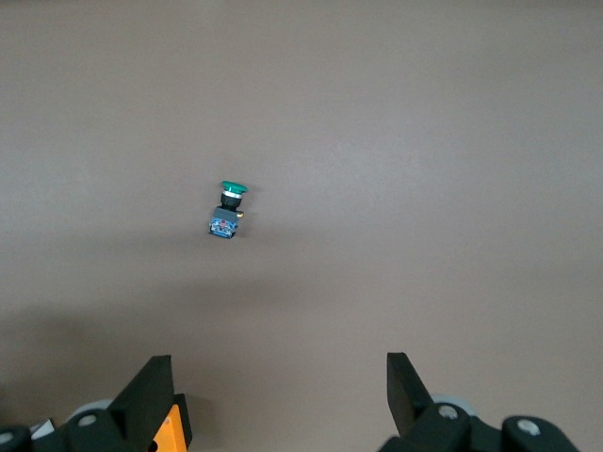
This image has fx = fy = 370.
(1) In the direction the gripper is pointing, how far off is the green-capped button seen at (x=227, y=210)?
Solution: 35.9 cm
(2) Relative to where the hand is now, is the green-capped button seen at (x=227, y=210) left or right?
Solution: left
